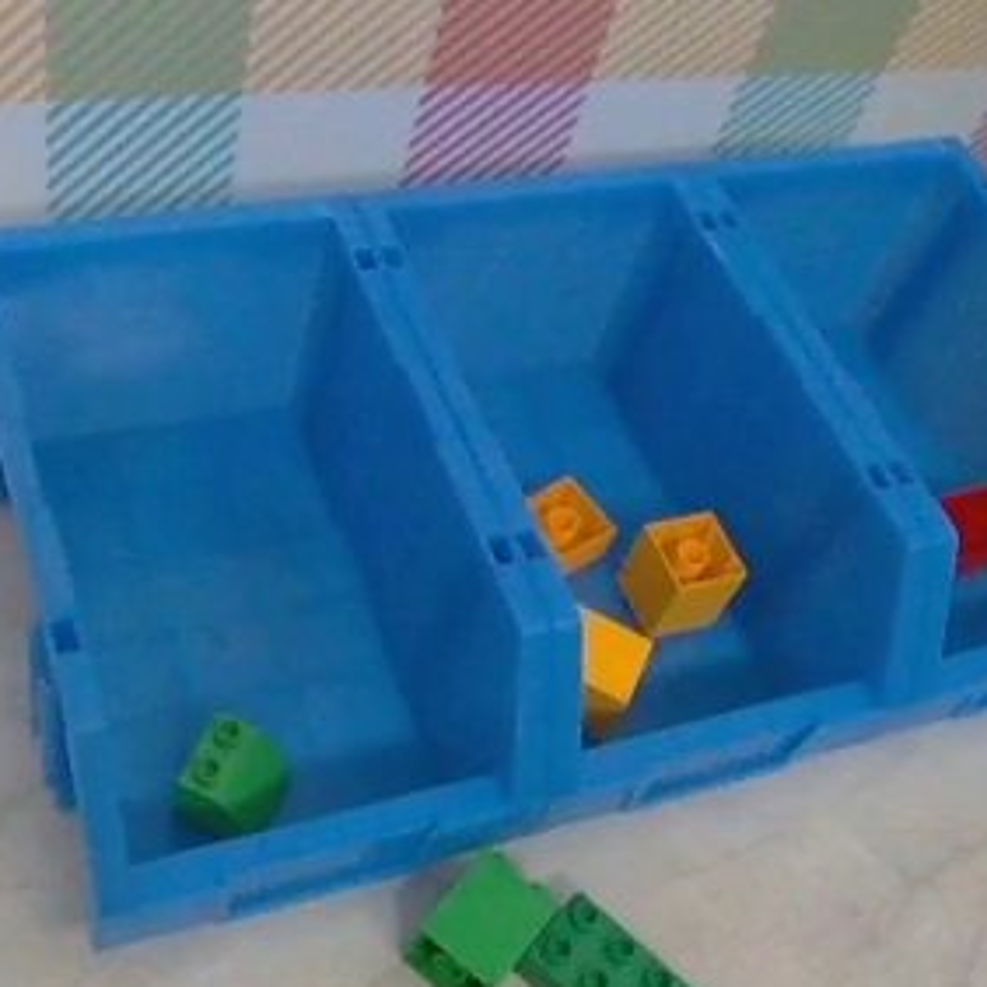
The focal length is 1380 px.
**When packing a bag, which of the green brick located at (x=477, y=932) or the blue tray located at (x=267, y=428) is the bulkier item to fit in?**
The blue tray.

**A snug case is made for the blue tray located at (x=267, y=428) and another for the green brick located at (x=477, y=932). Which case should the gripper reach for to store the blue tray located at (x=267, y=428), the smaller box or the bigger box?**
The bigger box.

